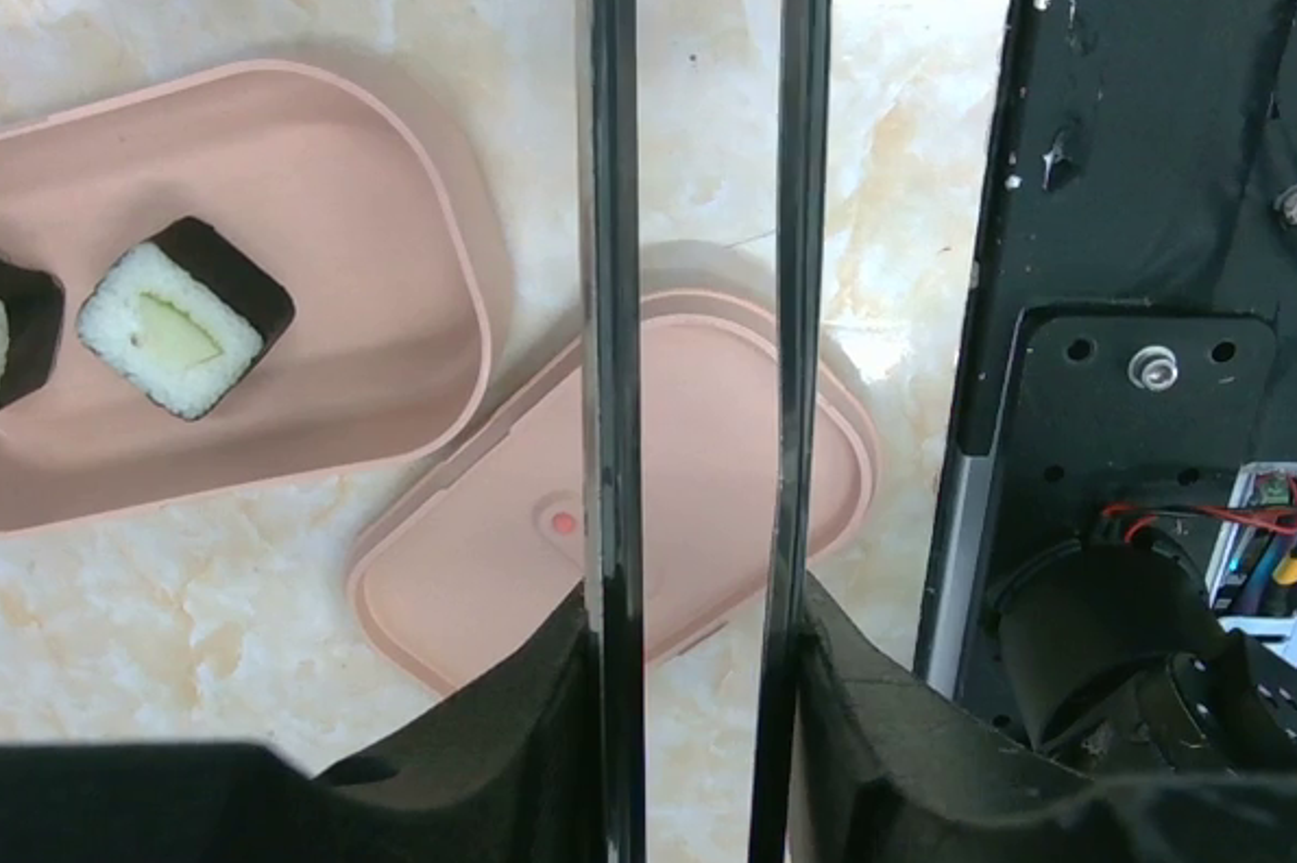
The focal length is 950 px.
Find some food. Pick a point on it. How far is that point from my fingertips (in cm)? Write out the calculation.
Where the fingertips would meet: at (699, 593), depth ≈ 14.9 cm
Food: at (186, 312), depth ≈ 24.7 cm
Forward = object depth - fingertip depth = 24.7 - 14.9 = 9.8 cm
Right of the fingertips ≈ -13.6 cm
Down from the fingertips ≈ -6.1 cm
Distance = √(forward² + right² + down²) = √(9.8² + (-13.6)² + (-6.1)²) = 17.8 cm
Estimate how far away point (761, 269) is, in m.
0.266
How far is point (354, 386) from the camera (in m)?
0.280
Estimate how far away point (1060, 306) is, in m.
0.265
